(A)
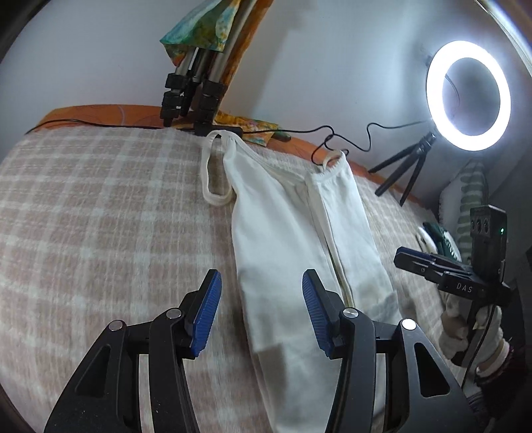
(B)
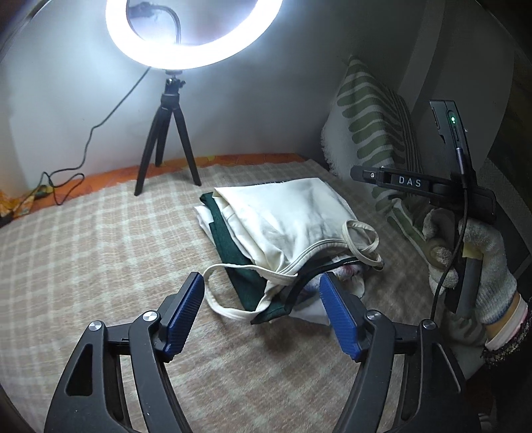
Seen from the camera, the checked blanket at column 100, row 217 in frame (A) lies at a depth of 5 inches.
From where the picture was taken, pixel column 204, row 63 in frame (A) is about 8 inches away.
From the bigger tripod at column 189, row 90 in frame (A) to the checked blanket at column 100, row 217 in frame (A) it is 8 inches.
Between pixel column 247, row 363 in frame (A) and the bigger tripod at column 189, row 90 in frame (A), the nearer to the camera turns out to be pixel column 247, row 363 in frame (A).
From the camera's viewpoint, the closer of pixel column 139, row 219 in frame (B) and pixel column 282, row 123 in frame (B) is pixel column 139, row 219 in frame (B).
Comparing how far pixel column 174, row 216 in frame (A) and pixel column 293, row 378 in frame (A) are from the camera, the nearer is pixel column 293, row 378 in frame (A).
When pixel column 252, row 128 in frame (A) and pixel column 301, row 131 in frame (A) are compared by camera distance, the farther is pixel column 301, row 131 in frame (A).
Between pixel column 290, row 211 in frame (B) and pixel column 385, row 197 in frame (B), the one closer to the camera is pixel column 290, row 211 in frame (B).
